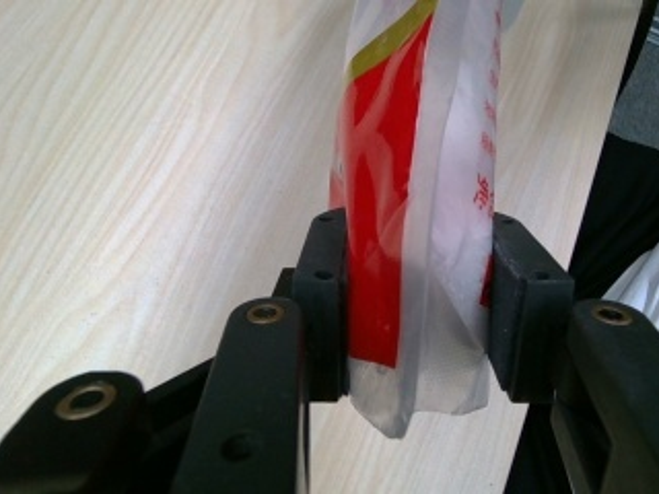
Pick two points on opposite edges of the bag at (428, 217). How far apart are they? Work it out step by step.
Actual size ~ 3.0 cm
Edge pixels: (346, 215), (490, 219)
Apparent size = sqrt((490 - 346)**2 + (219 - 215)**2) = 144 px
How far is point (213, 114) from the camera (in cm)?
29.5
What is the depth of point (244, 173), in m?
0.286
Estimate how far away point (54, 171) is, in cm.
27.4
